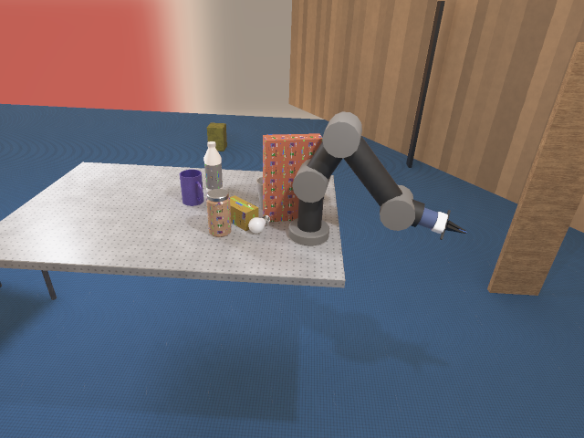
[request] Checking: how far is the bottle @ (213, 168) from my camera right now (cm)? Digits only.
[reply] 148
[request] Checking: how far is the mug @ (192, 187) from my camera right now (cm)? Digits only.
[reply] 139
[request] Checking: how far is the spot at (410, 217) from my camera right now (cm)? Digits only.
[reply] 113
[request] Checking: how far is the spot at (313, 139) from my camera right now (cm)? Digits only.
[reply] 123
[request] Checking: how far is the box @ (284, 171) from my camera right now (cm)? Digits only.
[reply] 126
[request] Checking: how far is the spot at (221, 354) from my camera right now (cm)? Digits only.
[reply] 195
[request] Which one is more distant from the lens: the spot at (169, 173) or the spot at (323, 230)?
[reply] spot at (169, 173)
